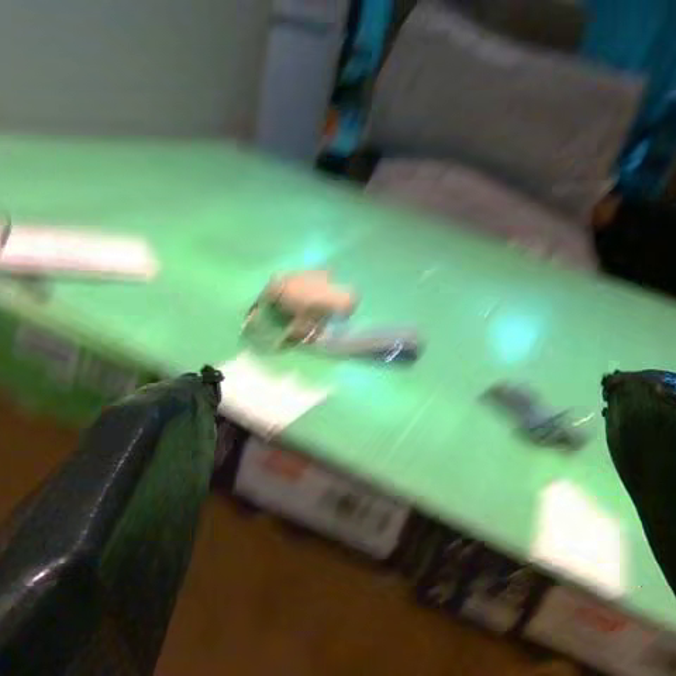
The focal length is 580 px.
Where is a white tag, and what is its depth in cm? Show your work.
Location: (279, 479)
Edges: (241, 463), (399, 534)
Apparent size = √((399 - 241)² + (534 - 463)²) = 173 px
Actual size ≈ 7.9 cm
Distance from the camera = focal length × actual size / apparent size = 580 × 7.9 / 173 = 26.5 cm
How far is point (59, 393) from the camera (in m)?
0.295
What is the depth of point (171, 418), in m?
0.077
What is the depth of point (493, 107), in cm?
92.7
